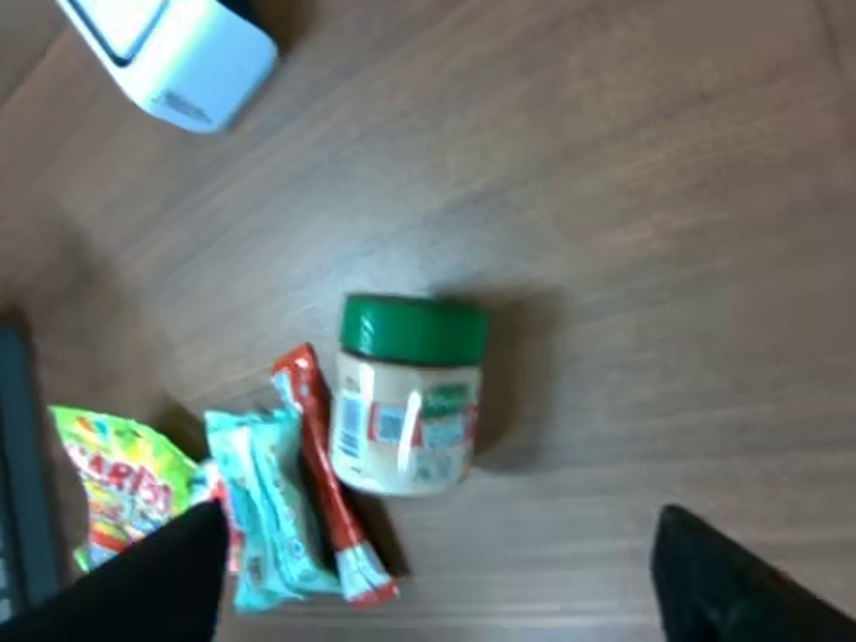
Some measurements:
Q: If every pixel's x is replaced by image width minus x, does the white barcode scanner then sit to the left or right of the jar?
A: Right.
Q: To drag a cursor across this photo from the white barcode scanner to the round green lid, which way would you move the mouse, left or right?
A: Right.
